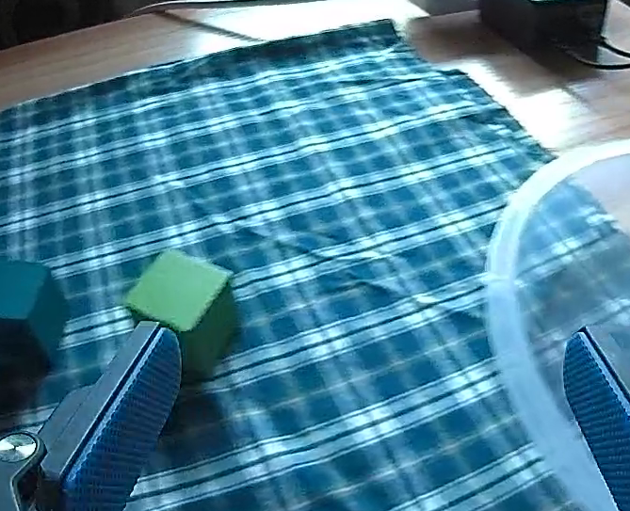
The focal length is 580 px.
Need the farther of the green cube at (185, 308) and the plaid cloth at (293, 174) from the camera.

The plaid cloth.

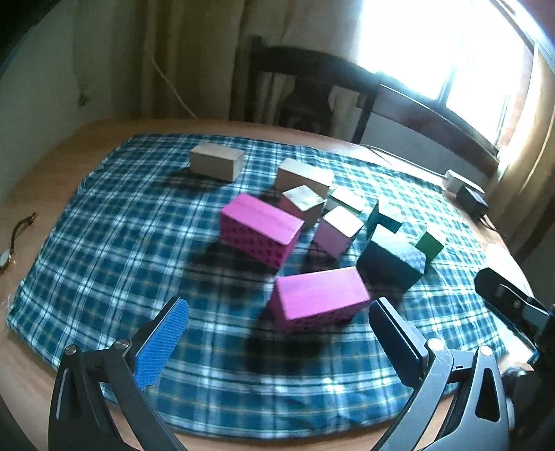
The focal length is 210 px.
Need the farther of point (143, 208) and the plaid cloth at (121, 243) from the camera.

Point (143, 208).

